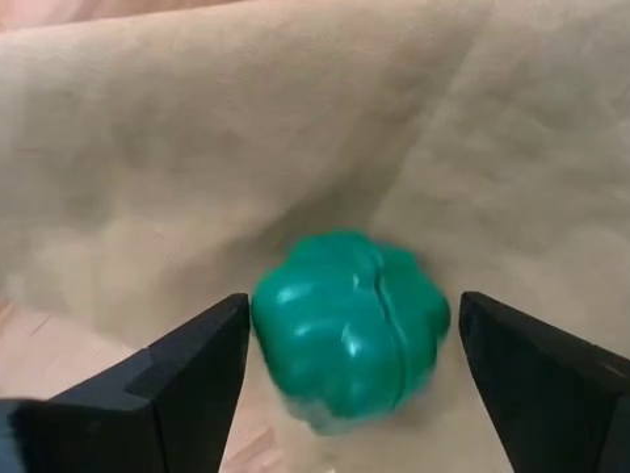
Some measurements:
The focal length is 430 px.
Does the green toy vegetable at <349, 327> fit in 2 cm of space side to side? no
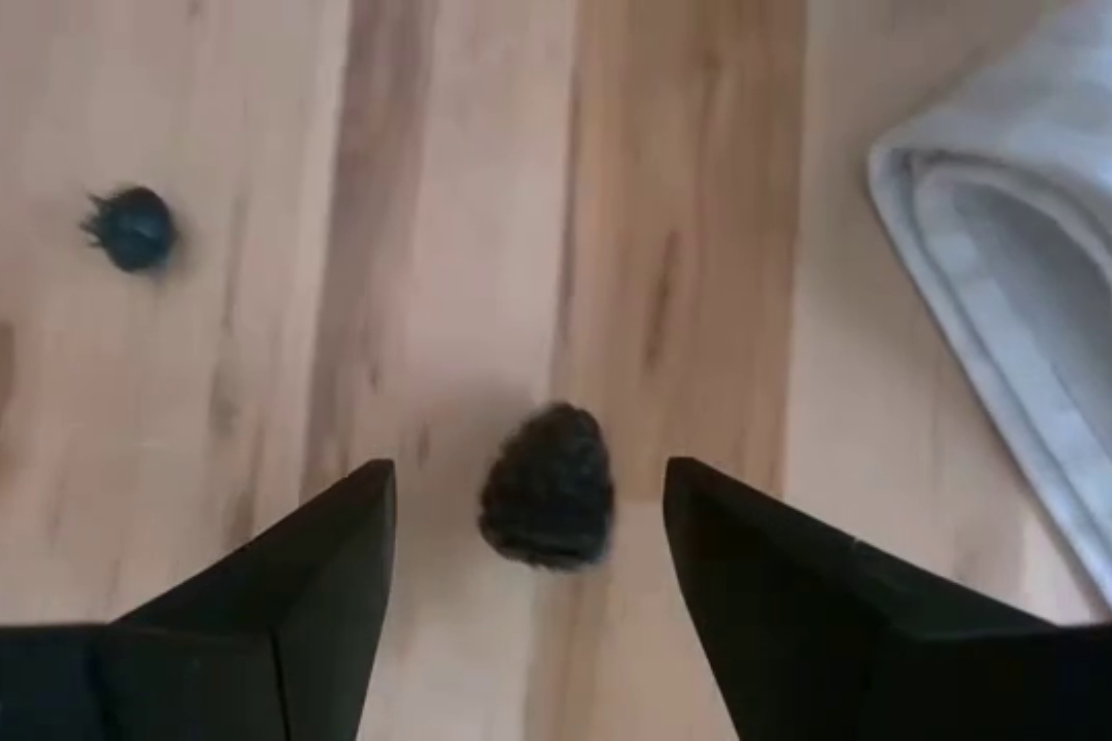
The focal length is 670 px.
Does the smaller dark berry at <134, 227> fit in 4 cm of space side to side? yes
